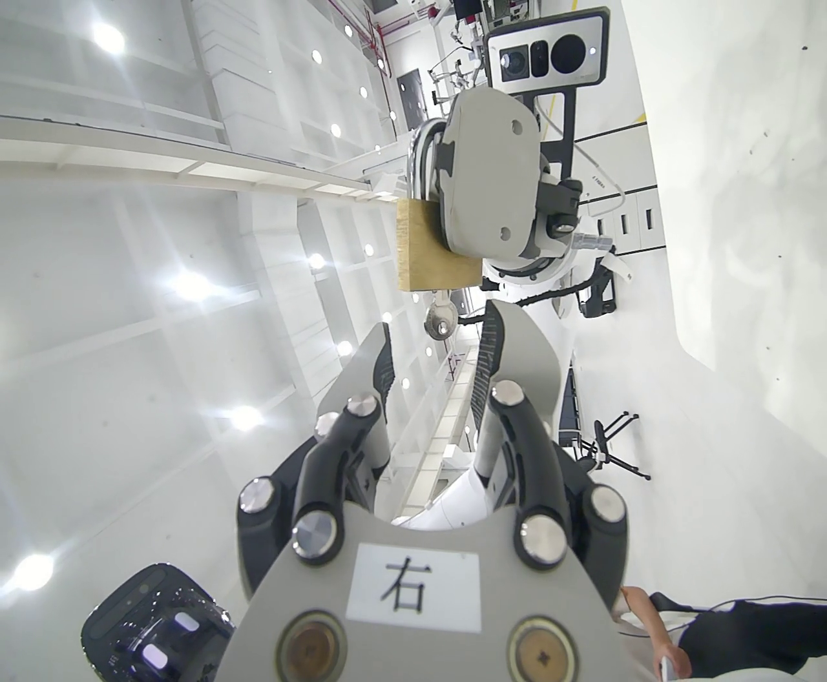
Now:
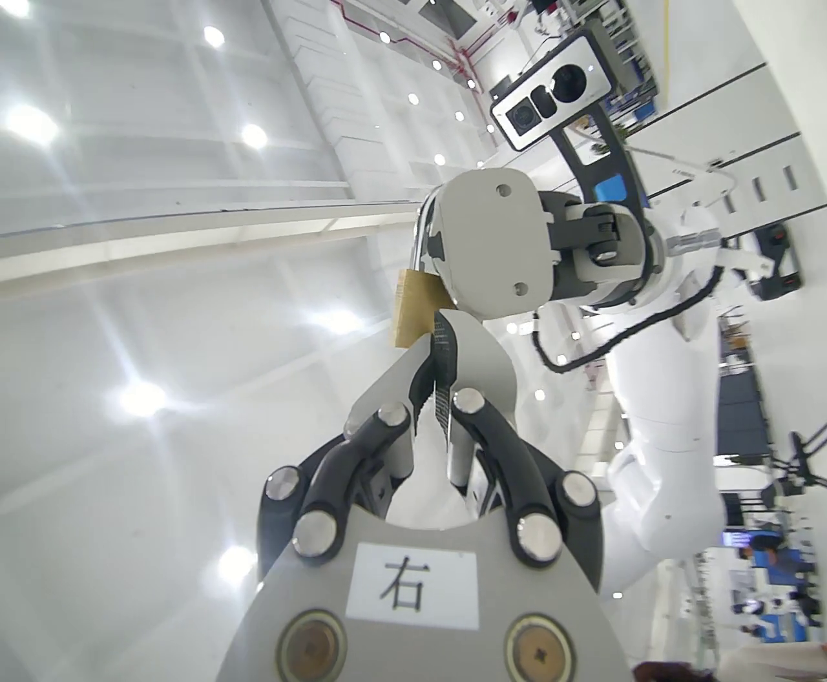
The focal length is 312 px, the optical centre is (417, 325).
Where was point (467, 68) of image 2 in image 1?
[379, 46]
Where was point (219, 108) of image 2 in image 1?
out of view
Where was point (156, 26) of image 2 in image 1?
out of view
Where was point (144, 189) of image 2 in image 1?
out of view
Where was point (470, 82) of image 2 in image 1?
[380, 62]
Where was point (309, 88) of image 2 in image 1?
[193, 2]
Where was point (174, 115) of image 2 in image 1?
out of view
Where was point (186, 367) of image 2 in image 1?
out of view
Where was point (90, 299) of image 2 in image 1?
out of view
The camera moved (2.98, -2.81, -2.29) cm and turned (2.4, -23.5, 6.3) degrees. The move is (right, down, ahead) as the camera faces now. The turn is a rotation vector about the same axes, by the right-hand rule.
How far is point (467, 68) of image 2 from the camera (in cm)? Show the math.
Match in image 1: (379, 46)
Lens distortion: too large to triangulate
Depth ≈ 593.0 cm
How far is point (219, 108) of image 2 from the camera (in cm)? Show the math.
Match in image 1: out of view, so can't triangulate
Depth ≈ 294.0 cm
